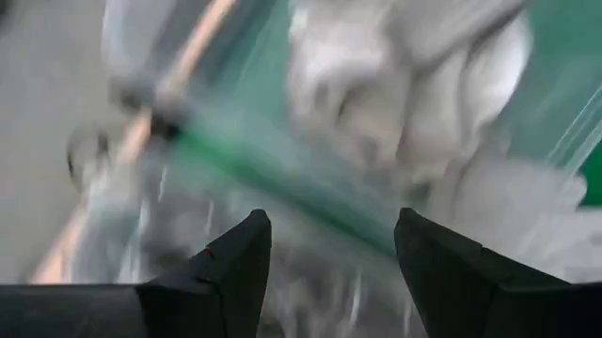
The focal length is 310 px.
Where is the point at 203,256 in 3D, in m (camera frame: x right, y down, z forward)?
(-0.023, 0.019, 0.070)

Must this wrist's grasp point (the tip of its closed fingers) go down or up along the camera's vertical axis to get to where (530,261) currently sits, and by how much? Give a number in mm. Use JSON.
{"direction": "down", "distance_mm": 60}

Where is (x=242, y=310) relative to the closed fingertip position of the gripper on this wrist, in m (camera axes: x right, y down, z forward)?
(-0.025, 0.014, -0.038)

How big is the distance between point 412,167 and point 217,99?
0.199 m

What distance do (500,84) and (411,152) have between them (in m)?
0.068

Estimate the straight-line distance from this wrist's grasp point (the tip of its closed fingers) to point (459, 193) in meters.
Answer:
0.218

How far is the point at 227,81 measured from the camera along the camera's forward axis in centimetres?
30.4

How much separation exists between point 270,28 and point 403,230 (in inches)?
10.27

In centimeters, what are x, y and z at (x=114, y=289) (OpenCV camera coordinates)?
(-2.2, 1.4, 3.5)

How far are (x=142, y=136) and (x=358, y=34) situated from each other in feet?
0.793

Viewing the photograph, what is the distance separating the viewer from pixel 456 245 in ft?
0.244

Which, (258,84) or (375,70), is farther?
(258,84)

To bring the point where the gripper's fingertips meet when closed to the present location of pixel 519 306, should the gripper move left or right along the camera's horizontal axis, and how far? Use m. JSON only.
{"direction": "right", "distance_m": 0.026}

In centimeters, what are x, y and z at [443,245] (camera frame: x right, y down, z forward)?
(3.4, 1.8, 7.4)

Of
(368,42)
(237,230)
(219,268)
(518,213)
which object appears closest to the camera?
(219,268)

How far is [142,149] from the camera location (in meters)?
0.313

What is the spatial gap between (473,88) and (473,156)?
11.0 cm

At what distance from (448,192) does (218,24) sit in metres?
0.267

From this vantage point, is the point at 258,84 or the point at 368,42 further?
the point at 258,84

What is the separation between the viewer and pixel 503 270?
62 mm

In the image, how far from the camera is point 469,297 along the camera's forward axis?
6.4 centimetres

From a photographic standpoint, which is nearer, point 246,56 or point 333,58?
point 333,58

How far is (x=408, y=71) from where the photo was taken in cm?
20.1

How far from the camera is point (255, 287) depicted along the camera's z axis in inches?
3.23

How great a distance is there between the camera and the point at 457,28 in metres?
0.183

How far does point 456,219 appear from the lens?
0.911 feet

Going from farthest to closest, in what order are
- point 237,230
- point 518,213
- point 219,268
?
point 518,213 > point 237,230 > point 219,268
